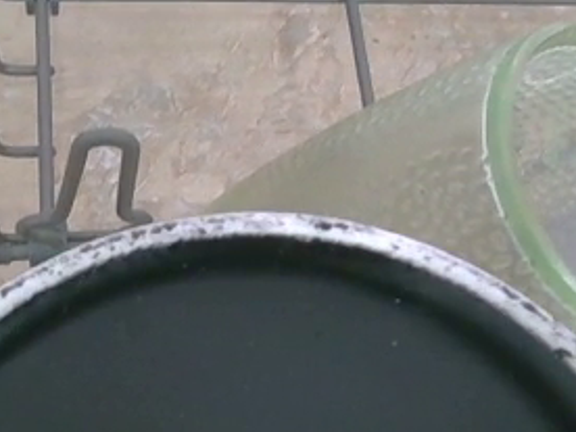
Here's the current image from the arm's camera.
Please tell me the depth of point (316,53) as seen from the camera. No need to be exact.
Point (316,53) sits about 33cm away.
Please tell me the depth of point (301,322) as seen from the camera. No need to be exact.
Point (301,322) sits about 8cm away.
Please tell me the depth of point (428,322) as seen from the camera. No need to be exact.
Point (428,322) sits about 9cm away.
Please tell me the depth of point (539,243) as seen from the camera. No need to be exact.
Point (539,243) sits about 13cm away.
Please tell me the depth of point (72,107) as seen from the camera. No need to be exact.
Point (72,107) sits about 30cm away.
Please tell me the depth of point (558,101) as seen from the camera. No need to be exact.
Point (558,101) sits about 14cm away.
